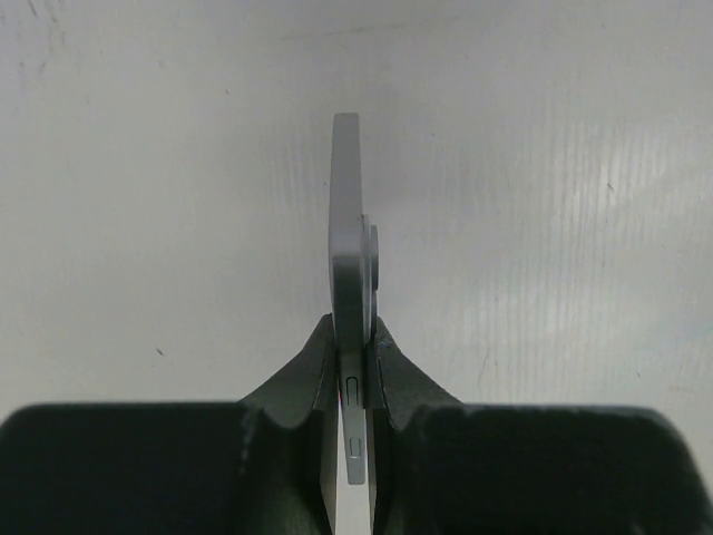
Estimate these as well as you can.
Relative to the camera, the spot at (x=266, y=372) sits at a depth of 27cm.
The spot at (x=266, y=372) and the spot at (x=224, y=50) are 18cm apart.
Relative to the camera, the spot at (x=350, y=77) sits at a depth of 20cm.
In this image, the depth of the spot at (x=232, y=323) is roughly 26cm.
